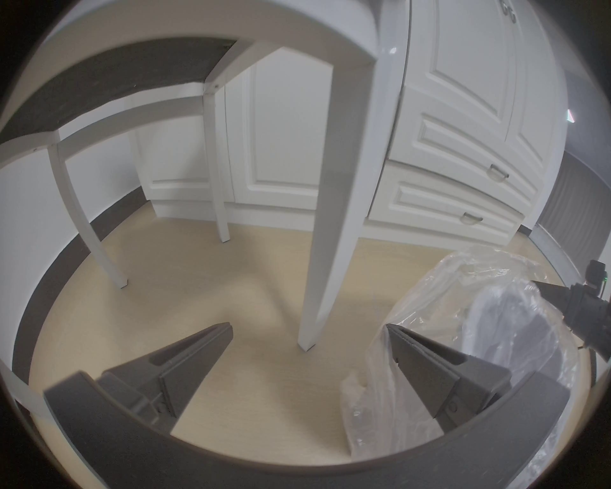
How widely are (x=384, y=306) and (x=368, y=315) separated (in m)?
0.05

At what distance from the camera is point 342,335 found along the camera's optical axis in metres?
0.29

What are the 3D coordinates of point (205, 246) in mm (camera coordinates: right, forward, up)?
(-294, 441, -4)

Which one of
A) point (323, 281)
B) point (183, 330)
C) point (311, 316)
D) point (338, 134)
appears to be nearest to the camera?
point (338, 134)

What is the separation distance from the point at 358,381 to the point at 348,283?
0.709ft

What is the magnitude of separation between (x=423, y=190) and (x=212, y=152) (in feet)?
1.80

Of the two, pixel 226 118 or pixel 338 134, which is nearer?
pixel 338 134

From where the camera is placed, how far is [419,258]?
480 millimetres

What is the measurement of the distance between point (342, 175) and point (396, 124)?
0.37 metres

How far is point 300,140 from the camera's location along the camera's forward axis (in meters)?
0.35

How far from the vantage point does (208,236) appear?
0.47 metres

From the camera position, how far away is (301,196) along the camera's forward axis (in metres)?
0.44

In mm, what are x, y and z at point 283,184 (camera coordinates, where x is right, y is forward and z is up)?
(-60, 428, 162)

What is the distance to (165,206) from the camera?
0.50m

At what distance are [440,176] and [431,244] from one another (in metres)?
0.27

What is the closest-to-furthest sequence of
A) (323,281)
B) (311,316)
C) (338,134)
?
(338,134)
(323,281)
(311,316)

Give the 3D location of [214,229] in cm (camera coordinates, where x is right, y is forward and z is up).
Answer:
(-30.0, 50.1, 5.0)

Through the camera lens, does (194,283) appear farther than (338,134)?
Yes

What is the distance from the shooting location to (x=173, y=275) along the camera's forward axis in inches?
13.66

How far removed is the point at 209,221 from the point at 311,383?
1.843ft

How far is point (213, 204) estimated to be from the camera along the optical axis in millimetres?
378

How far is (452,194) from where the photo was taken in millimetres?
381

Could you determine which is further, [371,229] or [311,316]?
[371,229]
